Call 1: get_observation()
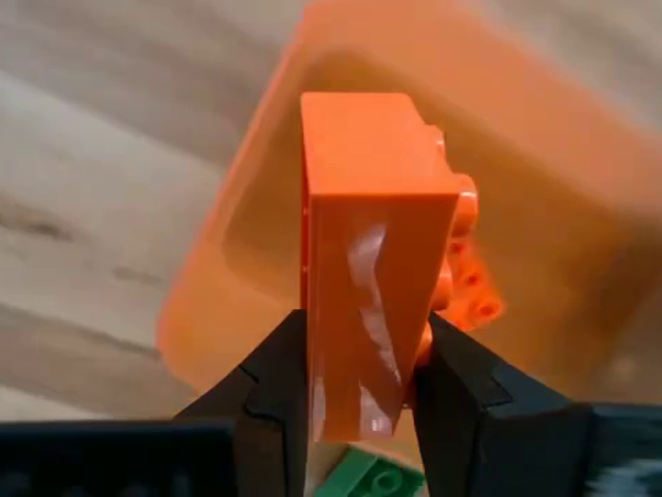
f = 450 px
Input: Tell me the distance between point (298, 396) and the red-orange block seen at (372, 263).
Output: 2.7 cm.
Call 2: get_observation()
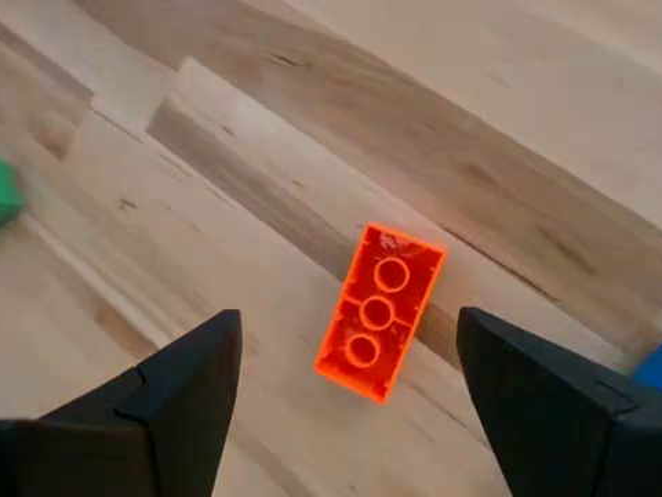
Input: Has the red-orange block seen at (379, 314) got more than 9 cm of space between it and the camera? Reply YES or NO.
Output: YES.
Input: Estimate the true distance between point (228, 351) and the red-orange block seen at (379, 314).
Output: 9.3 cm.
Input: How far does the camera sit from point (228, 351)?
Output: 9.1 cm.
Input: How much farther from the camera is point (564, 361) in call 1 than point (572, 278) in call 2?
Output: 5.4 cm.
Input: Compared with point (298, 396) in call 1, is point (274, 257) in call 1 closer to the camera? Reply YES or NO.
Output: NO.
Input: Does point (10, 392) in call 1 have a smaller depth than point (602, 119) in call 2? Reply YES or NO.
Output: NO.
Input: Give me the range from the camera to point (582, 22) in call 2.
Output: 17.2 cm.
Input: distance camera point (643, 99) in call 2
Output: 16.7 cm.
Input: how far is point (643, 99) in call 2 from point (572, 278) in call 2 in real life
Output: 7.0 cm.
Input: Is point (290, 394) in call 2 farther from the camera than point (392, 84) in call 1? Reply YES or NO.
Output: YES.
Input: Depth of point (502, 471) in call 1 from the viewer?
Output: 5.6 cm.
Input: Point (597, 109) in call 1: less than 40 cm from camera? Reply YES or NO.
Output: YES.
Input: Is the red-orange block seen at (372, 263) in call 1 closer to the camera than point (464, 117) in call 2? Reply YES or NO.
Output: YES.
